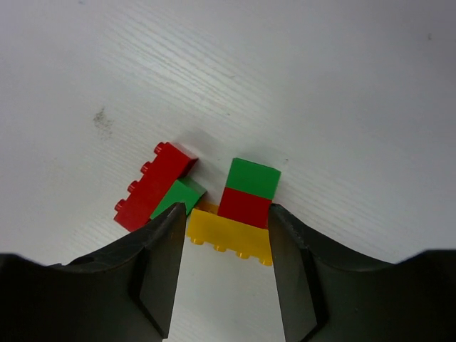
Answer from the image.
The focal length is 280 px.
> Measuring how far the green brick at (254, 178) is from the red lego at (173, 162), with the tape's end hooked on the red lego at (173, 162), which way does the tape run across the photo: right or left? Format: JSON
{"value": "right"}
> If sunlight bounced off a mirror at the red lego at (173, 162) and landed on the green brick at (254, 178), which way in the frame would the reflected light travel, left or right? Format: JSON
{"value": "right"}
